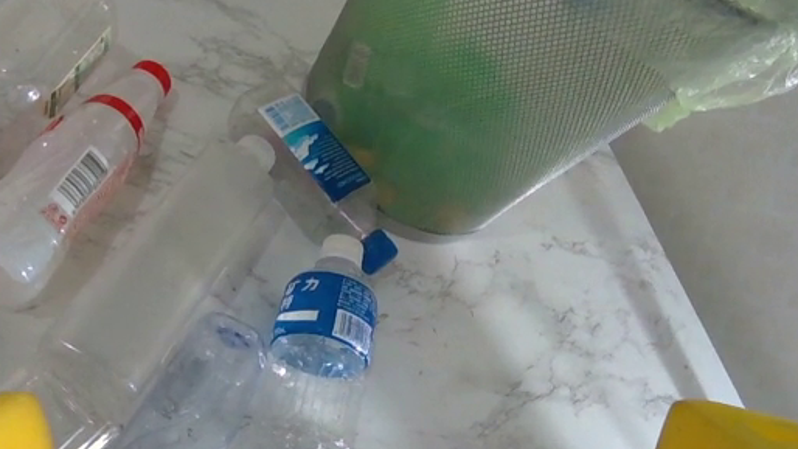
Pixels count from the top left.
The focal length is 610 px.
If image x increased to the left instead, would the x of the red cap near [154, 67] minus the x of the blue cap near [378, 246] be negative or positive?
positive

For a viewer looking at a mirror reflection of this photo, which item sits on the right-hand side, the blue cap near [378, 246] or the red cap near [154, 67]?
the red cap

